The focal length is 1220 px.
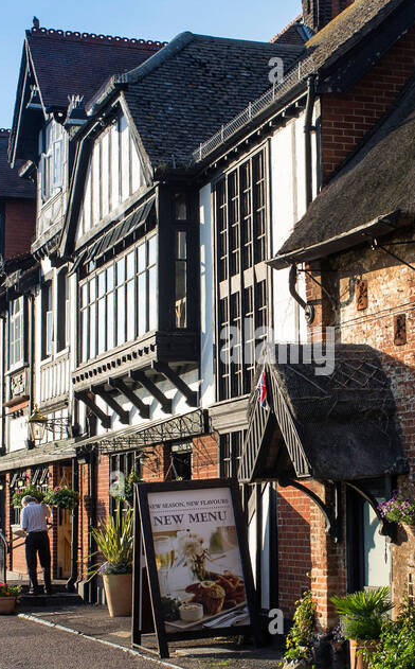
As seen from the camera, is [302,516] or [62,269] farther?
[62,269]

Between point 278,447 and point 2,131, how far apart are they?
2799cm

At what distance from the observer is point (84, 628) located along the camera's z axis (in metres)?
18.9

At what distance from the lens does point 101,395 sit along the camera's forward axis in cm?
2463

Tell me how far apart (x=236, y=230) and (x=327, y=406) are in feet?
19.0

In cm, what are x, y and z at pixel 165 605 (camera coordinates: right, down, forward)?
(-54, 346, 1546)

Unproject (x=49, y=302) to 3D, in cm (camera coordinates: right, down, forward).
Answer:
(-391, -77, 3048)

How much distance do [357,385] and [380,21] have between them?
4.84 meters

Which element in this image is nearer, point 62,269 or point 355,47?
point 355,47

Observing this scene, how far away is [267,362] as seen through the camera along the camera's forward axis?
13.8 m

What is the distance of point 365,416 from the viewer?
43.8 ft

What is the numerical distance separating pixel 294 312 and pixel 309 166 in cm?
188

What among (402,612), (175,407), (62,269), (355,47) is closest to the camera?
(402,612)

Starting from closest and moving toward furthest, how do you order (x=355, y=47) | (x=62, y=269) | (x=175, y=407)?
(x=355, y=47) < (x=175, y=407) < (x=62, y=269)

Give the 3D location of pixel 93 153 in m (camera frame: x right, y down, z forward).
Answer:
(-2.29, -3.65, 25.00)

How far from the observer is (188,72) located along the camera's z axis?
22738 millimetres

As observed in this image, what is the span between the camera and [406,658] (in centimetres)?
1134

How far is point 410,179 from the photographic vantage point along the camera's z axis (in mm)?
13138

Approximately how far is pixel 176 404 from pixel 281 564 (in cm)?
542

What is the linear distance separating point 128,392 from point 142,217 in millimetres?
3473

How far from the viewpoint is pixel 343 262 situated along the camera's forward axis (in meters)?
14.7

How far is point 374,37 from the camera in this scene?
50.5 ft

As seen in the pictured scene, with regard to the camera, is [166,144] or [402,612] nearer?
[402,612]
